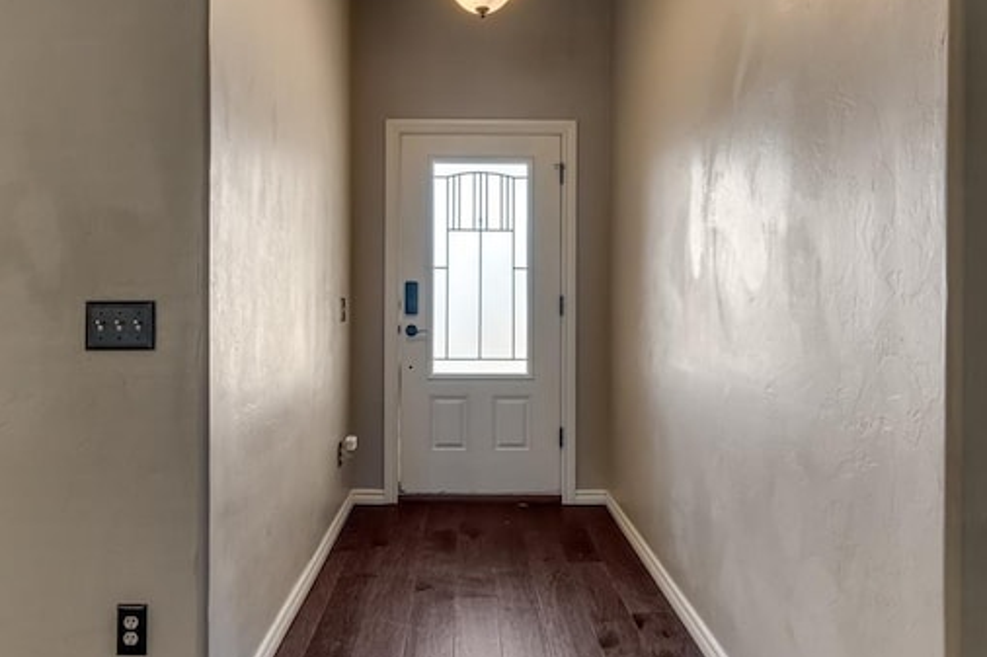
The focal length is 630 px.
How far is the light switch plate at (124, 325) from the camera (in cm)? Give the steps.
Edge pixels: (84, 325), (156, 325)
Actual size ≈ 17.5 cm
Size in the image = 156 - 84 = 72 px
Distance from the camera = focal length · actual size / size in the image = 630 · 17.5 / 72 = 153.1 cm
